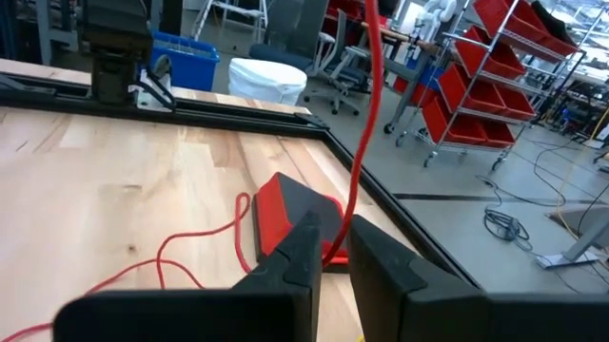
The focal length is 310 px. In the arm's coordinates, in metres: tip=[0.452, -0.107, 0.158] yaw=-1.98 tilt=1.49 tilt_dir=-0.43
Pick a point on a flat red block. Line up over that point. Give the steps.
Flat red block: at (286, 214)
Spot straight below the gripper: below the picture
Error right in the picture: about -0.003 m
Error up in the picture: about 0.158 m
Picture right, in the arm's axes = (cos(yaw), sin(yaw)) = (cos(-1.98), sin(-1.98)) = (-0.398, -0.917)
Picture up, in the arm's axes = (-sin(yaw), cos(yaw)) = (0.917, -0.398)
Move = error right * picture right + error up * picture up = -0.003 * (-0.398, -0.917) + 0.158 * (0.917, -0.398) = (0.146, -0.060) m
New position = tip + move = (0.452, -0.107) + (0.146, -0.060) = (0.598, -0.167) m
Distance to move = sqrt(0.146^2 + (-0.060)^2) = 0.158 m
Already lined up (within 0.02 m)? 0.158 >= 0.02, so no
